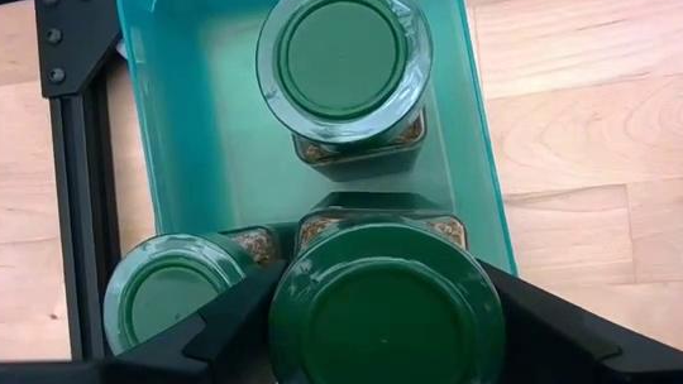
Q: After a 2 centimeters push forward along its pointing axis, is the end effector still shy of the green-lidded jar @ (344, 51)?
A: No.
